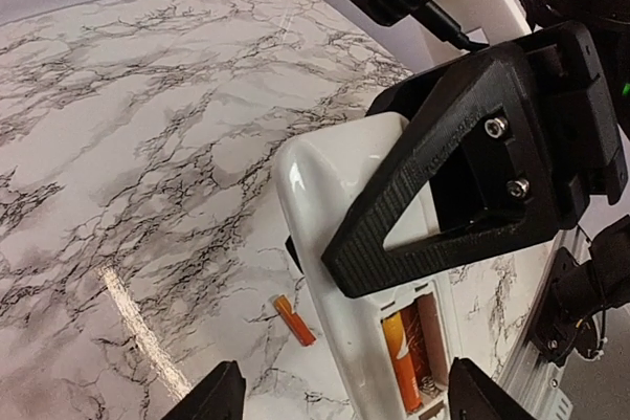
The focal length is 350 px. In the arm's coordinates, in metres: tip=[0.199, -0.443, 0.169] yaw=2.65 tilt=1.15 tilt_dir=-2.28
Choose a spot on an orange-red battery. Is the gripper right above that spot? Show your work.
Orange-red battery: pixel (394, 330)
Where the gripper would land: (248, 410)
Error right in the picture ≈ 0.017 m
Error up in the picture ≈ 0.017 m
Picture right, in the arm's axes = (cos(yaw), sin(yaw)) = (cos(2.65), sin(2.65)) = (-0.882, 0.472)
Picture up, in the arm's axes = (-sin(yaw), cos(yaw)) = (-0.472, -0.882)
Move = error right × picture right + error up × picture up = 0.017 × (-0.882, 0.472) + 0.017 × (-0.472, -0.882) = (-0.023, -0.007) m
Goal = tip + move = (0.199, -0.443) + (-0.023, -0.007) = (0.176, -0.450) m
Length of the move = √((-0.023)² + (-0.007)²) = 0.024 m
Lined up (within 0.02 m)? 0.024 ≥ 0.02, so no
